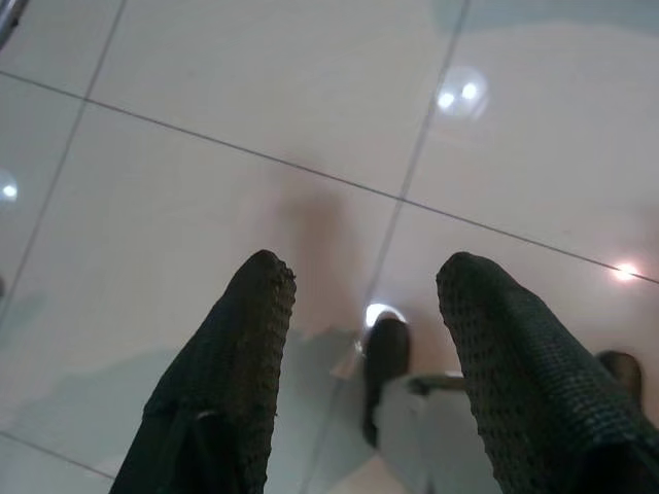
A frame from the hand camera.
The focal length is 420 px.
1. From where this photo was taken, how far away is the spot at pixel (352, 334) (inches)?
25.8
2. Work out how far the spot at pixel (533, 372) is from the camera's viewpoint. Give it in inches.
2.4
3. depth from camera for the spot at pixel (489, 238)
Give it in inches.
25.8
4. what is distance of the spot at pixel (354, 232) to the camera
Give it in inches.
26.5
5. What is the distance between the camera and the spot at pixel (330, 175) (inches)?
27.1
